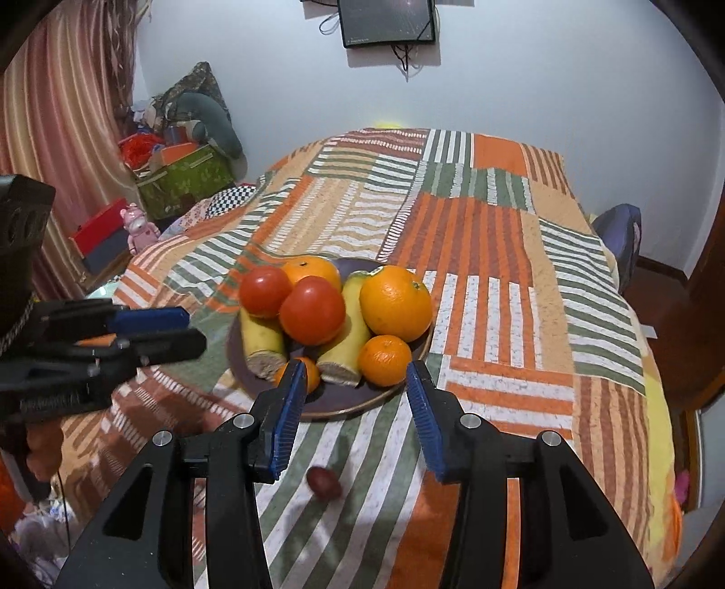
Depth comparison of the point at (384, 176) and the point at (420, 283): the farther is the point at (384, 176).
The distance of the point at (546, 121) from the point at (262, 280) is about 134 cm.
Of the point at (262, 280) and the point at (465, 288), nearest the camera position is the point at (262, 280).
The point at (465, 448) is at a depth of 7 cm.
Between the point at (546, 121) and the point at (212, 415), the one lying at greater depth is the point at (546, 121).
